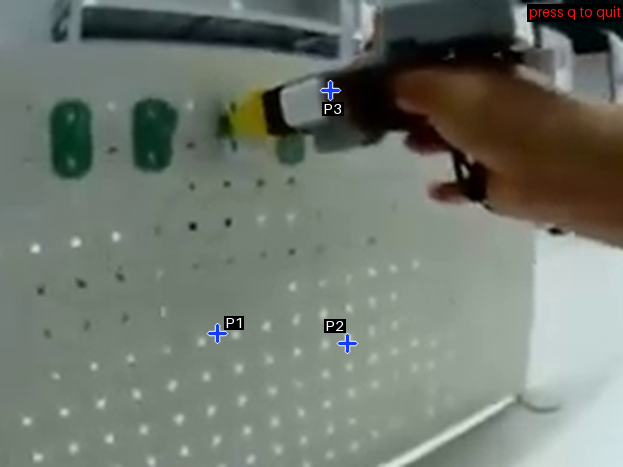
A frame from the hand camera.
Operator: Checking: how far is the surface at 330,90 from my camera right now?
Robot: Approximately 24.1 cm
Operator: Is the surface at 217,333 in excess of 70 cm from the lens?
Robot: Nope
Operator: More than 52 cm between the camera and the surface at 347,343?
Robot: Nope
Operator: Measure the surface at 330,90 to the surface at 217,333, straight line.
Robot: Approximately 18.6 cm
